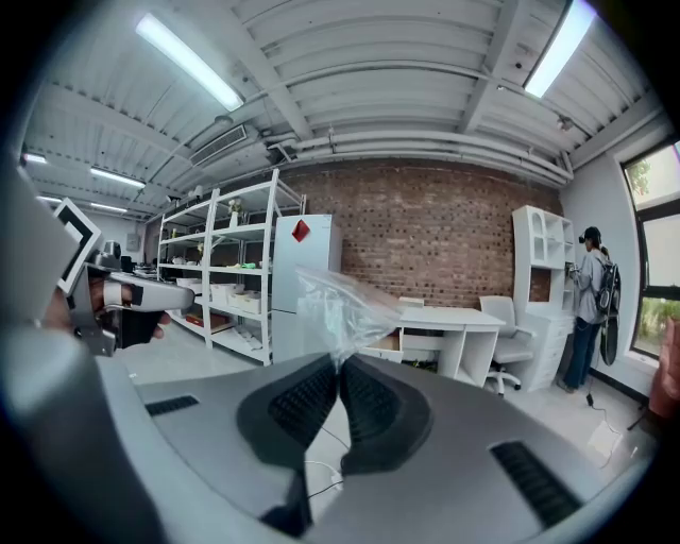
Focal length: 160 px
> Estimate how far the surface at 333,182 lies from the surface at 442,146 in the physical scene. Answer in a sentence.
The straight-line distance between the surface at 442,146 and the surface at 333,182 is 138 cm.
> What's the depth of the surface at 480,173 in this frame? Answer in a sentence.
In this image, the depth of the surface at 480,173 is roughly 150 cm.
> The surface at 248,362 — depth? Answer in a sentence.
The camera sees the surface at 248,362 at a depth of 149 cm.
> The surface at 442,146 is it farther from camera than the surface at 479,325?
Yes
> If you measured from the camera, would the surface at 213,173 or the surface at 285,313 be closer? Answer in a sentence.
The nearer to the camera, of the surface at 213,173 and the surface at 285,313, is the surface at 285,313.
